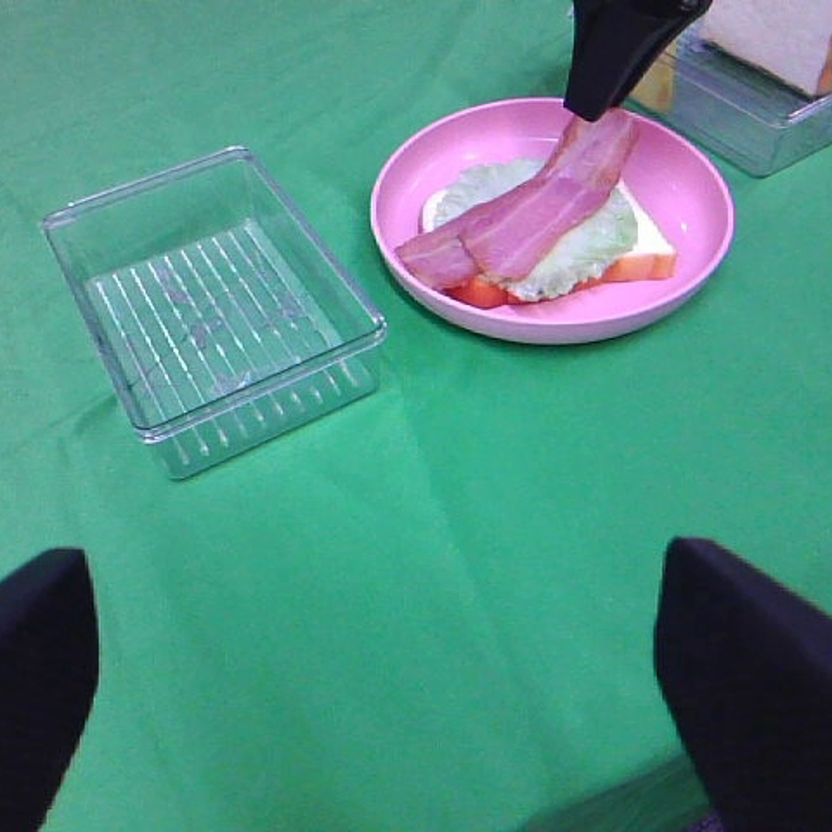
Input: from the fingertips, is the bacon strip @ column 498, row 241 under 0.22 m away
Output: no
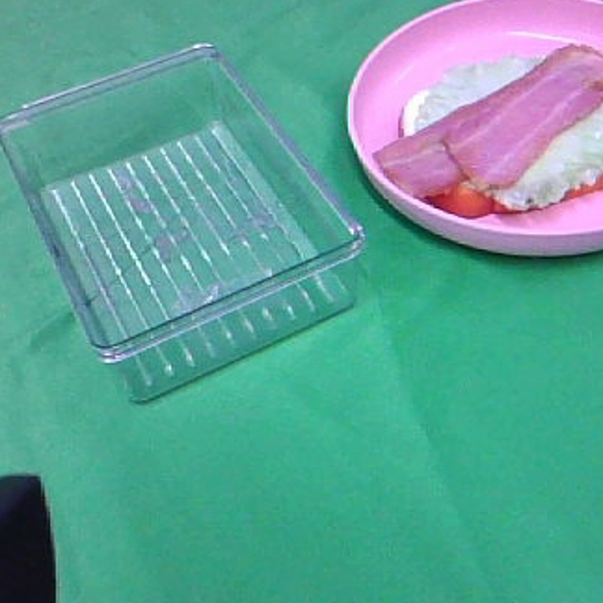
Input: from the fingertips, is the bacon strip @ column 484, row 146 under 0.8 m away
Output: yes
